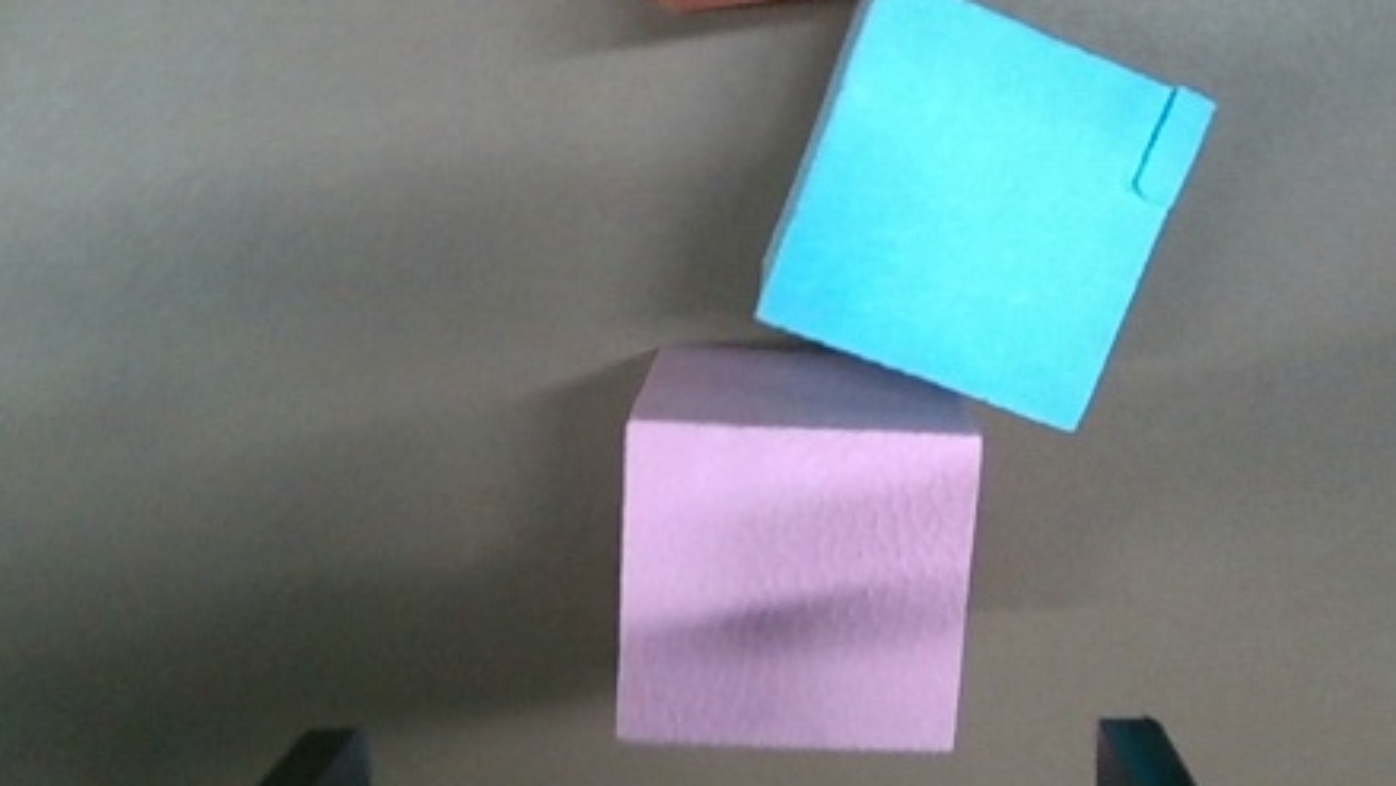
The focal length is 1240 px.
Question: Give me the width of the tilted light blue block at pixel (984, 202), please. Use centimeters.
Answer: 6.0 cm

Question: Estimate the distance that separates the tilted light blue block at pixel (984, 202) and the loose pink block at pixel (799, 590). Use centimeters.
Answer: 7.3 cm

Question: What's the depth to the tilted light blue block at pixel (984, 202) (centimeters)?
Answer: 20.4 cm

Question: Depth reading at the loose pink block at pixel (799, 590) (centimeters)?
Answer: 21.2 cm

